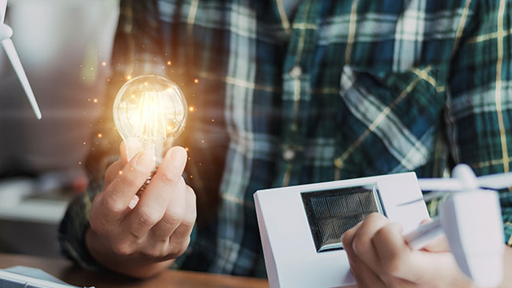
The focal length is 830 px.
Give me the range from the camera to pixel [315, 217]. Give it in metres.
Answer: 0.703 metres
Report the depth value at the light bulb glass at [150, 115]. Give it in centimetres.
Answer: 73.6 centimetres
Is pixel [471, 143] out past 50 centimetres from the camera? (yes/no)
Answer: Yes
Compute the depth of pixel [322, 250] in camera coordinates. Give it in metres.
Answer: 0.706 metres
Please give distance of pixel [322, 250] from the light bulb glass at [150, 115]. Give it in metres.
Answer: 0.192 metres
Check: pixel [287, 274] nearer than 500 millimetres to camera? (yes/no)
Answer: No
